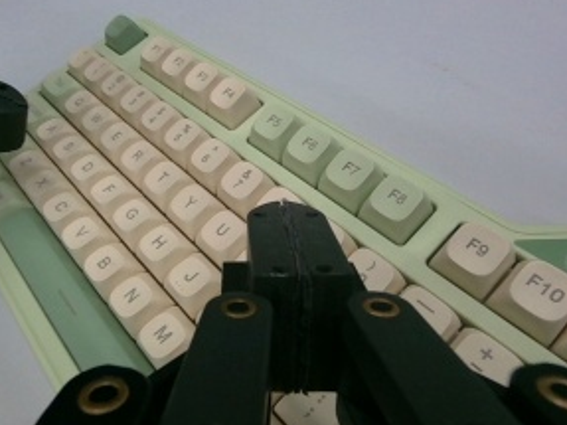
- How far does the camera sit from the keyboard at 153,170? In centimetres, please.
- 17.2 cm
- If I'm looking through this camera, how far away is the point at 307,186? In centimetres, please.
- 16.0 cm
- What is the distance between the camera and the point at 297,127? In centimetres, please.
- 16.8 cm
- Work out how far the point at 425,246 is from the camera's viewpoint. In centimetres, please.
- 14.2 cm
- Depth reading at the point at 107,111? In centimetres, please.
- 19.7 cm
